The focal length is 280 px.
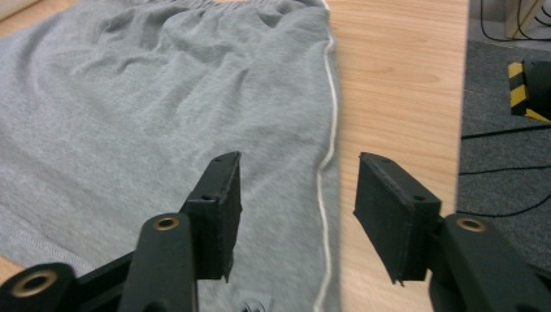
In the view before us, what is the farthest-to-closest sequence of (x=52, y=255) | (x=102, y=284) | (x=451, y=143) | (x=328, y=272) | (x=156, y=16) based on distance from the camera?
1. (x=156, y=16)
2. (x=451, y=143)
3. (x=52, y=255)
4. (x=328, y=272)
5. (x=102, y=284)

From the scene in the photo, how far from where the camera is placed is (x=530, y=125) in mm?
977

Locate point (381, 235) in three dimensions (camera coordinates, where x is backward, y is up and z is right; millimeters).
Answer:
(-84, -24, 32)

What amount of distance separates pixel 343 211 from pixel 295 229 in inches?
1.42

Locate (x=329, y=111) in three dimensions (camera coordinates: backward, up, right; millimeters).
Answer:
(-234, 37, 45)

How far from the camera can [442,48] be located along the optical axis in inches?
11.58

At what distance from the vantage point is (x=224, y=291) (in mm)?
169

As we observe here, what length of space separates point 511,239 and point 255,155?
0.893 metres

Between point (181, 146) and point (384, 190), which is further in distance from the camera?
point (181, 146)

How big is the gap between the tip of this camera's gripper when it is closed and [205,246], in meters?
0.050

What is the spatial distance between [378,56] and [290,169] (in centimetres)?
17.7

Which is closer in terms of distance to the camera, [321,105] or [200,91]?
[321,105]

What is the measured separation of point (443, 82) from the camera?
0.860 ft

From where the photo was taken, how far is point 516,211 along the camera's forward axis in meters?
0.810

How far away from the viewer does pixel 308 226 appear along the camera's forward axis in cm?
18.5

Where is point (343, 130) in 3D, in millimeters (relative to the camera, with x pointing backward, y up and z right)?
(-236, 21, 58)

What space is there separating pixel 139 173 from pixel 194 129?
5.8cm

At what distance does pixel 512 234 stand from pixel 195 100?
0.928 metres

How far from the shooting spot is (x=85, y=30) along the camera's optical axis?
1.224 ft

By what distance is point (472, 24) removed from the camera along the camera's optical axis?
4.444 ft

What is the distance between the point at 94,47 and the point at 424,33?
15.51 inches

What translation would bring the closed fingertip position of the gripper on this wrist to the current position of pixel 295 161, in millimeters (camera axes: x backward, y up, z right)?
(-89, 2, 6)

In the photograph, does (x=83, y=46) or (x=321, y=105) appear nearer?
(x=321, y=105)

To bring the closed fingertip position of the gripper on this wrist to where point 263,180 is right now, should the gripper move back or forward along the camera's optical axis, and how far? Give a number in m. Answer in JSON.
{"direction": "forward", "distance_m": 0.086}

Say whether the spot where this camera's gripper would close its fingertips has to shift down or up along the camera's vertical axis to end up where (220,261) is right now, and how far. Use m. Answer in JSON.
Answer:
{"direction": "down", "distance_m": 0.021}

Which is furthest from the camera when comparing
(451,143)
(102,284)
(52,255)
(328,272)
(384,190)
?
(451,143)

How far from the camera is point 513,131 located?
972 millimetres
